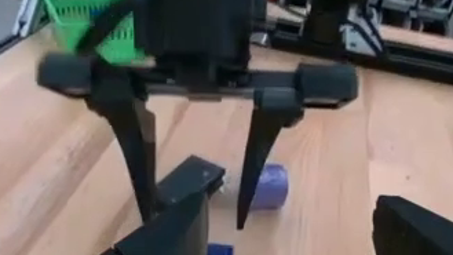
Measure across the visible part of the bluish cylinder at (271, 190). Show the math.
Actual span ≈ 3.7 cm
Edge pixels: (266, 209), (280, 164)
Span in the image = √((280 − 266)² + (209 − 164)²) = 47 px
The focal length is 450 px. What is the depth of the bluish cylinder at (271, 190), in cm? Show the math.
Depth = focal length × actual span ÷ span in the image = 450 × 3.7 ÷ 47 = 35.4 cm
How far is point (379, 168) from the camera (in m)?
0.422
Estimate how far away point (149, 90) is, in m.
0.262
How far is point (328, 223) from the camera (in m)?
0.354
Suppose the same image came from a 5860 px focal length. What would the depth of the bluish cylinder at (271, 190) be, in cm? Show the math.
Depth = focal length × actual span ÷ span in the image = 5860 × 3.7 ÷ 47 = 461.3 cm
